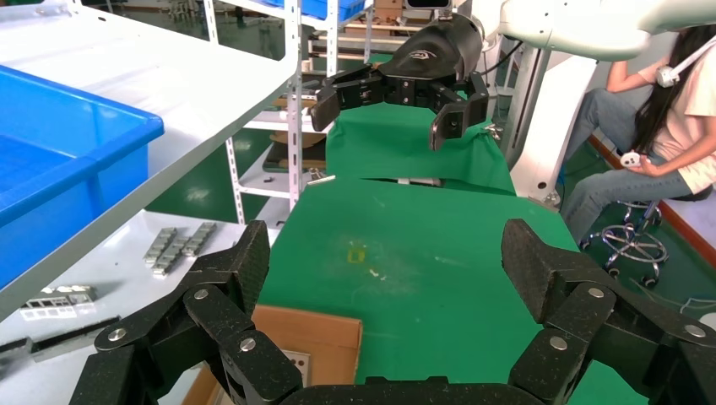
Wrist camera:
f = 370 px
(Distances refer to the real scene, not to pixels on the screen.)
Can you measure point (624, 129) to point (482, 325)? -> Point (624, 129) and point (482, 325) are 1.72 m apart.
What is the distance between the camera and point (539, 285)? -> From the viewpoint of this photo, point (539, 285) is 0.13 m away.
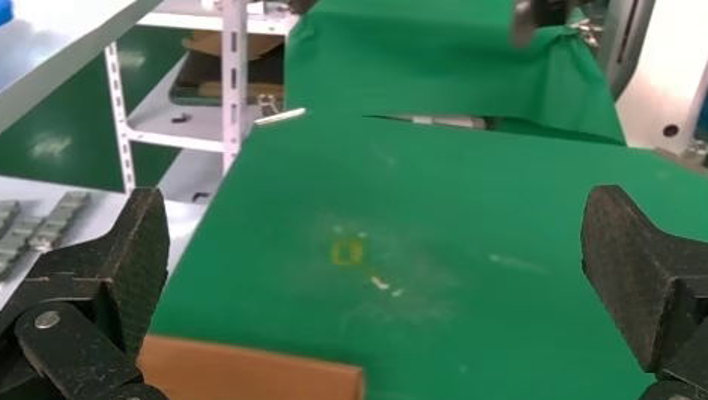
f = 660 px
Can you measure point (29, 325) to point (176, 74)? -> Point (29, 325) and point (176, 74) are 1.93 m apart.
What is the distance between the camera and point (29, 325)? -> From the viewpoint of this photo, point (29, 325) is 0.11 m away.
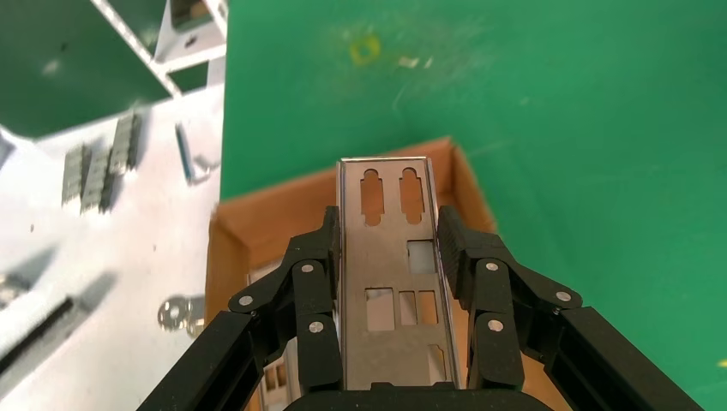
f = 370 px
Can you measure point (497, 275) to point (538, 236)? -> Point (497, 275) and point (538, 236) are 0.16 m apart.
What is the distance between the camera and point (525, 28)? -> From the viewpoint of this photo, point (525, 28) is 0.36 m away.
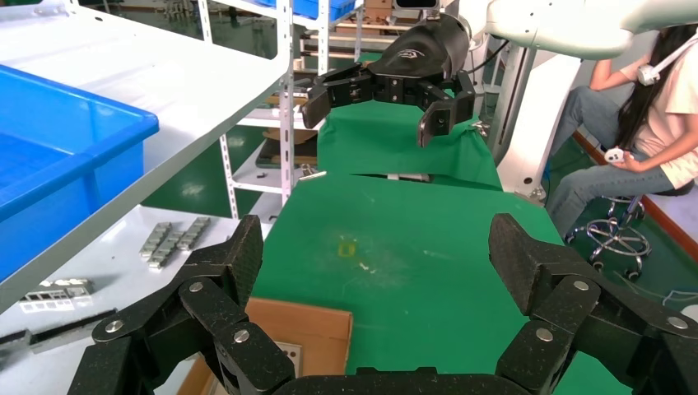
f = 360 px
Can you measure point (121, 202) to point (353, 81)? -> Point (121, 202) and point (353, 81) are 0.24 m apart.
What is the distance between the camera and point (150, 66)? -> From the viewpoint of this photo, point (150, 66) is 0.61 m away.
